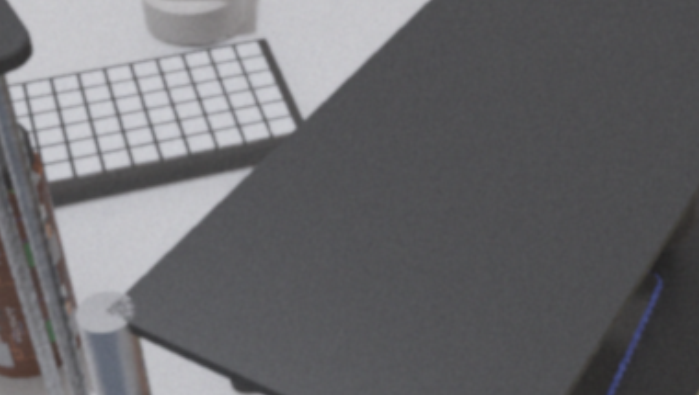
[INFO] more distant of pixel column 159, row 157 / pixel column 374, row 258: pixel column 159, row 157
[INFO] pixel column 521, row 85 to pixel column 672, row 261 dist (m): 0.299
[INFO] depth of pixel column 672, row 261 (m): 0.802
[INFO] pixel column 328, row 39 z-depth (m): 1.002
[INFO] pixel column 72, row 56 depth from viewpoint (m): 0.991
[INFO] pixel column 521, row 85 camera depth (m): 0.548
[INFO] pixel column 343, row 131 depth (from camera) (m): 0.527
